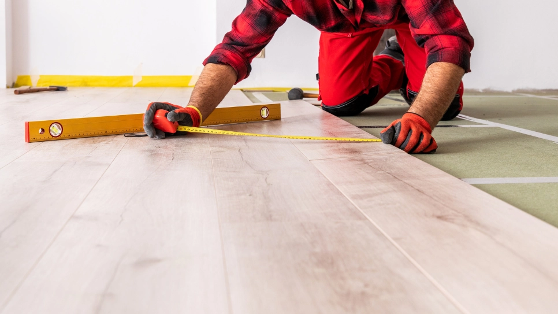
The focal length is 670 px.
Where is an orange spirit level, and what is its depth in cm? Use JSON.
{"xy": [136, 122], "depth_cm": 180.8}
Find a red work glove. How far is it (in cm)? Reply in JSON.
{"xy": [171, 116], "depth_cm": 164.9}
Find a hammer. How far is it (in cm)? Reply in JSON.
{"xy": [40, 89], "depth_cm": 295.7}
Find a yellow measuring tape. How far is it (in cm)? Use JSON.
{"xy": [268, 136], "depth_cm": 174.3}
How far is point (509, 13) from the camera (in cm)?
336.2
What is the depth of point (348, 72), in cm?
218.1
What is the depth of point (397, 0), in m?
1.74
